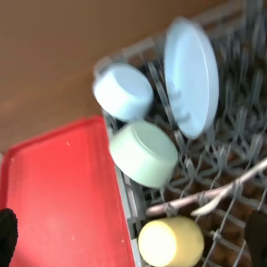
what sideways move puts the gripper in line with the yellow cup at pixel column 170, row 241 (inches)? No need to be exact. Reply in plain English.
The lateral move that lines the hand up with the yellow cup at pixel column 170, row 241 is 2 in to the right.
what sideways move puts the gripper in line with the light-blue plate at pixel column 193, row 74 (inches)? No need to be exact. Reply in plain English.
The lateral move that lines the hand up with the light-blue plate at pixel column 193, row 74 is 4 in to the right.
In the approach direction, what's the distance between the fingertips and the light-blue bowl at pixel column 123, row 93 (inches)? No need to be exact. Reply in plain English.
The approach-axis offset between the TCP and the light-blue bowl at pixel column 123, row 93 is 14 in.
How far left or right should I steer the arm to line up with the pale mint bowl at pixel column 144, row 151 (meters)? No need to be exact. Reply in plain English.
Laterally, the pale mint bowl at pixel column 144, row 151 lies away from the gripper tips by 0.02 m to the right.
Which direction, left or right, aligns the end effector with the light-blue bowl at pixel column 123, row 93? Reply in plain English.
Relative to my fingers, the light-blue bowl at pixel column 123, row 93 is on my left.
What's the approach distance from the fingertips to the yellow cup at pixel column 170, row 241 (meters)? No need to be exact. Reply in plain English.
To be level with the yellow cup at pixel column 170, row 241, the gripper must still advance 0.15 m.
